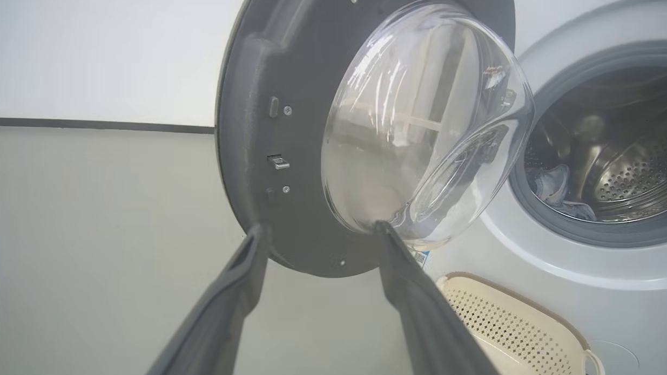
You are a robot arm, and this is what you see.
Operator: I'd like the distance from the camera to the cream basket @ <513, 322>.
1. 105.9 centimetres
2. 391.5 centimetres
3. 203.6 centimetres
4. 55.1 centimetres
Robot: 4.
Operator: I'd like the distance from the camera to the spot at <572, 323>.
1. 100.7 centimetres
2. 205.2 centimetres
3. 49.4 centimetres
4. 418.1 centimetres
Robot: 3.
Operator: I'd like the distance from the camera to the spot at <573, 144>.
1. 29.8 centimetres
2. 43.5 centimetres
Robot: 2.
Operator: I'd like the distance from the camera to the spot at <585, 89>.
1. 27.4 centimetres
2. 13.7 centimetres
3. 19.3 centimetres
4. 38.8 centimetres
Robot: 4.
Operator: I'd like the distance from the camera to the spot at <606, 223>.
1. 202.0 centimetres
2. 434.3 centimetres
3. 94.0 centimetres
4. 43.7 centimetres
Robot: 4.
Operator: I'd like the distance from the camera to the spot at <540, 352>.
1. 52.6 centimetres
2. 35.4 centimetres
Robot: 1.
